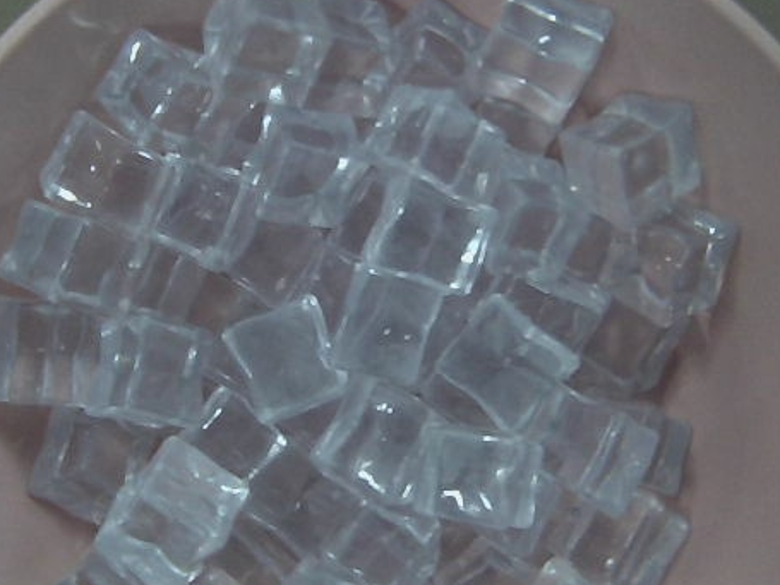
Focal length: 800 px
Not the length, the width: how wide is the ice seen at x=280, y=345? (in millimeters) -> ~20 mm
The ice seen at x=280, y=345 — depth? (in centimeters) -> ~18.3 cm
